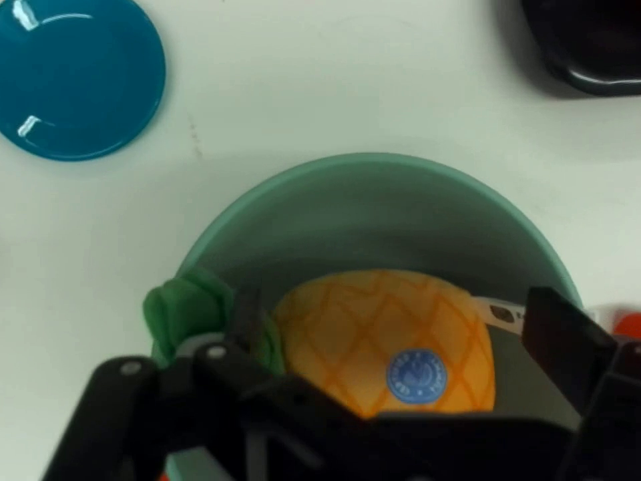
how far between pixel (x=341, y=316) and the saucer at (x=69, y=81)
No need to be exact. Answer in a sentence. Measured point to point, pixel (x=341, y=316) and the saucer at (x=69, y=81) are 8 in apart.
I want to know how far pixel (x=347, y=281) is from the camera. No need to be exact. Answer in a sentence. Seen from the camera, pixel (x=347, y=281) lies at a depth of 8 in.
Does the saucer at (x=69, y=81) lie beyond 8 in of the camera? yes
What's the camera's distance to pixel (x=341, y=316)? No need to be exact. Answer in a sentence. Pixel (x=341, y=316) lies at roughly 7 in from the camera.
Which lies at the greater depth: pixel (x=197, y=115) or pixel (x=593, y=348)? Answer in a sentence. Looking at pixel (x=197, y=115) and pixel (x=593, y=348), the one further back is pixel (x=197, y=115).
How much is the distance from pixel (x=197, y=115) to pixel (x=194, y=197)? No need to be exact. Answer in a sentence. Measured point to point, pixel (x=197, y=115) and pixel (x=194, y=197) are 2 in apart.
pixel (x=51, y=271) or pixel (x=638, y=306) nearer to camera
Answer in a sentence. Depth-wise, of pixel (x=51, y=271) and pixel (x=638, y=306), the nearer is pixel (x=51, y=271).
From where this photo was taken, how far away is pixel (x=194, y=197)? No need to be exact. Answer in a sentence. Measured from the camera, pixel (x=194, y=197) is 10 in away.
